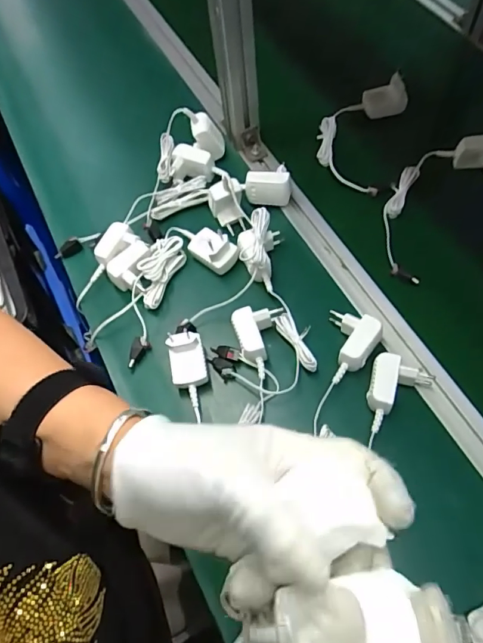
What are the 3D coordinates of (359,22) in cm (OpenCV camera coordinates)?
(32.2, -81.7, 128.2)

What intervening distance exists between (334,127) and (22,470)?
63.0 cm

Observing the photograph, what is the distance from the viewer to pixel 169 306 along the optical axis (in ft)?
1.924

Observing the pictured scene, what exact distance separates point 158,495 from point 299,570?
6.9 centimetres

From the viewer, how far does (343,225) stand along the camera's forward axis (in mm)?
634

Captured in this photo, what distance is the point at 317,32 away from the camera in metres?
1.364

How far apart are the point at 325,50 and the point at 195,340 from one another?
4.204 feet

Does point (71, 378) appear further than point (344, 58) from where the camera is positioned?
No

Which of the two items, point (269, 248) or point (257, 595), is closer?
point (257, 595)

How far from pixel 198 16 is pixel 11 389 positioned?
116.5 cm

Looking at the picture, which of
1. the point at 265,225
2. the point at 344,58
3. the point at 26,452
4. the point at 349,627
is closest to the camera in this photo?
the point at 349,627

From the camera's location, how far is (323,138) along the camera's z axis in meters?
0.680

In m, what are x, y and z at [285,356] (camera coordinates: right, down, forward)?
(0.051, 0.041, 0.526)

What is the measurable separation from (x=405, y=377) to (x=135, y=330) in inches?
12.56

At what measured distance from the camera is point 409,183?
63.1 centimetres

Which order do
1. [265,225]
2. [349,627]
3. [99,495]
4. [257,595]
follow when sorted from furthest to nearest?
[265,225] → [99,495] → [257,595] → [349,627]

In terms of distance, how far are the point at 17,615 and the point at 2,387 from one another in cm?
13.1

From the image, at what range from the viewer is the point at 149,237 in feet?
2.057

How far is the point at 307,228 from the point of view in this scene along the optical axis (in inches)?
24.49

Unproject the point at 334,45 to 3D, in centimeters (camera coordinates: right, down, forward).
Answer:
(27.8, -82.5, 140.0)

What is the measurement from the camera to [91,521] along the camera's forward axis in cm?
38.1

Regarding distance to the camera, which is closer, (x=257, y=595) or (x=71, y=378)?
(x=257, y=595)

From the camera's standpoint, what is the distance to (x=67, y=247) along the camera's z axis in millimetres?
626
